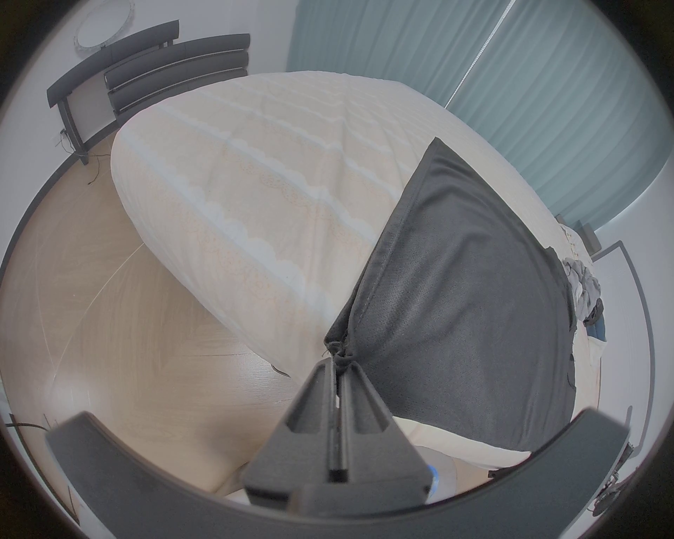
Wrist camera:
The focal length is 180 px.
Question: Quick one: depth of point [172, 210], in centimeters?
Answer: About 12.4 centimeters.

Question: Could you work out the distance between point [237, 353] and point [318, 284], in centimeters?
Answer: ~46.8 centimeters

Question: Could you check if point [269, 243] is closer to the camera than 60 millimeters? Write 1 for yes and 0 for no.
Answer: 0

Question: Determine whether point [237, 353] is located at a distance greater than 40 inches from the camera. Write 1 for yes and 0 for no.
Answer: 0

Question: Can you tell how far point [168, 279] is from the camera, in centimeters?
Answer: Somewhere near 45.9 centimeters.

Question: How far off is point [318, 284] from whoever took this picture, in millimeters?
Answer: Around 130 millimeters.

